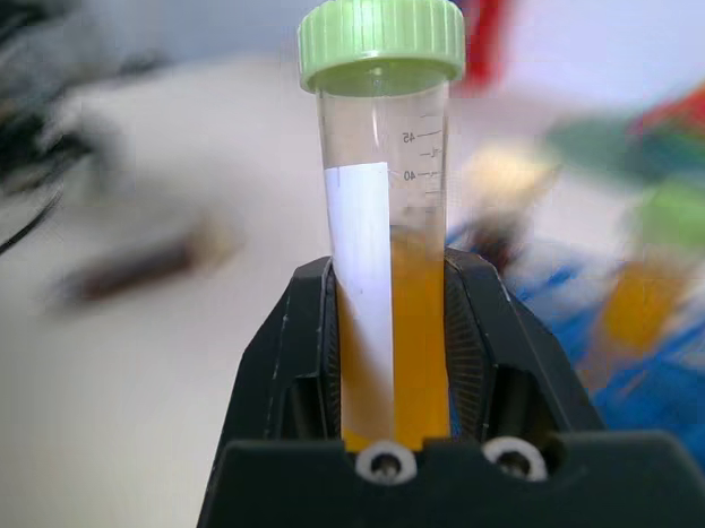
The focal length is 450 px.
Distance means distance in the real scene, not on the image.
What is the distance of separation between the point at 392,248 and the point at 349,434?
0.043m

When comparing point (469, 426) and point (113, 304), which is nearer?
point (469, 426)

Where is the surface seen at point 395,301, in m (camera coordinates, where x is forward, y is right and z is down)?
(0.085, 0.008, 0.007)

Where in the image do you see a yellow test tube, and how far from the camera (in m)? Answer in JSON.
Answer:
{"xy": [386, 271], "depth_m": 0.084}

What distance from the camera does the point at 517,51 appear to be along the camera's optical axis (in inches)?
25.06

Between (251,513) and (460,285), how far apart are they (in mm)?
52

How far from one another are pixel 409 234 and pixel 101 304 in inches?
11.03

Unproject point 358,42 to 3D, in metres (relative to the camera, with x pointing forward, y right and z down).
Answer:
(0.072, 0.001, -0.036)

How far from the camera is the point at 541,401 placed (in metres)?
0.063

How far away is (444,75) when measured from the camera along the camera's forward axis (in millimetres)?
82

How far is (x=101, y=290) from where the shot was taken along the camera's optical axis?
0.306 metres

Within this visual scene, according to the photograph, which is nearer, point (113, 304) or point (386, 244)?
point (386, 244)

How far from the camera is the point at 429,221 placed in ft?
0.275

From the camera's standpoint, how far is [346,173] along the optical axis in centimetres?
8.3

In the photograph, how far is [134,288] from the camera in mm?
309

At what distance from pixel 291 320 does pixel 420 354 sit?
2.9cm

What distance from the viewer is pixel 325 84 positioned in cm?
8.1

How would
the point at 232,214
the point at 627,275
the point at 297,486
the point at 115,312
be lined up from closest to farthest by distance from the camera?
the point at 297,486 < the point at 627,275 < the point at 115,312 < the point at 232,214
